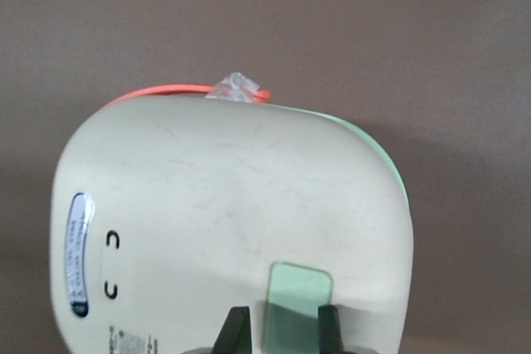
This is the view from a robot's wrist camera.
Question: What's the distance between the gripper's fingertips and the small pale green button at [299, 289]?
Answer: 0.012 m.

